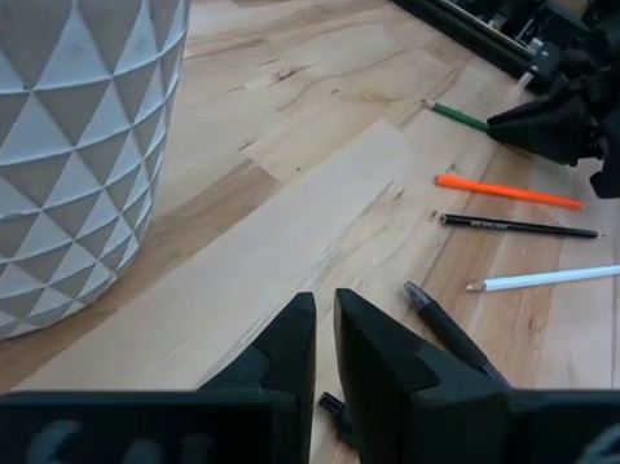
How far is the black pen at (454, 336) from where the picture was taken in inches?

Roughly 8.6 in.

How far is the white pencil at (549, 275) from where the picture was taken in inches?

Roughly 11.6 in.

How far is the point at (214, 66) from where the picture was taken in inches?

Roughly 12.5 in.

